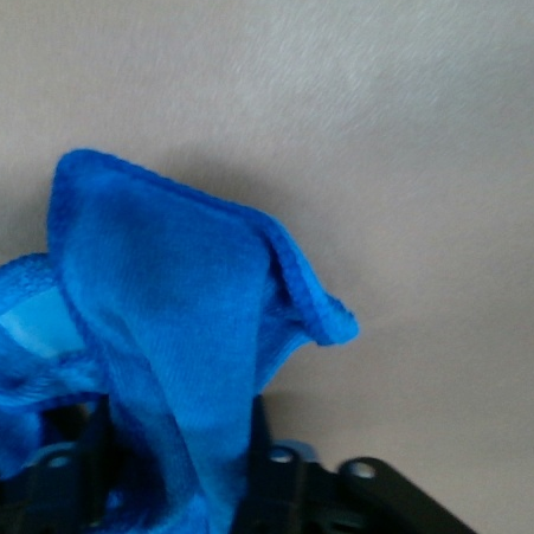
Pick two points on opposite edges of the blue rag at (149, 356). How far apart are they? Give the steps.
Real size ≈ 7.9 cm
Opposite edges: (1, 266), (250, 417)
Size in pixels = √((250 - 1)² + (417 - 266)²) = 291 px
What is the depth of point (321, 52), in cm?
12.4
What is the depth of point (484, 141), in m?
0.131
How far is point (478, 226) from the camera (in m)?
0.136
